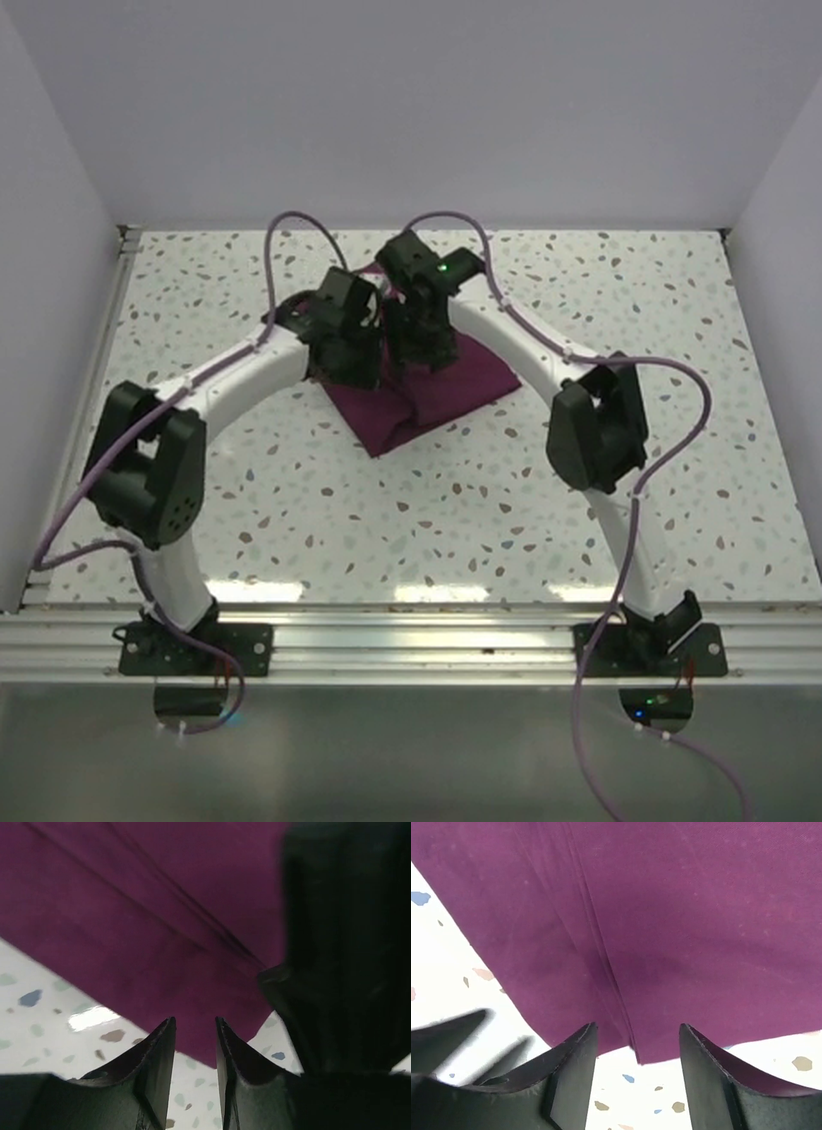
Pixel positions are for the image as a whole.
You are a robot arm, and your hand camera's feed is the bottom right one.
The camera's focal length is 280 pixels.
Q1. So if I just push forward from here, do I pass within 20 millimeters of the wrap at pixel <691, 927>? True or false?
A1. false

Q2. How far in the gripper's pointing direction does the wrap at pixel <691, 927> lie beyond the fingertips?
A2. 66 millimeters

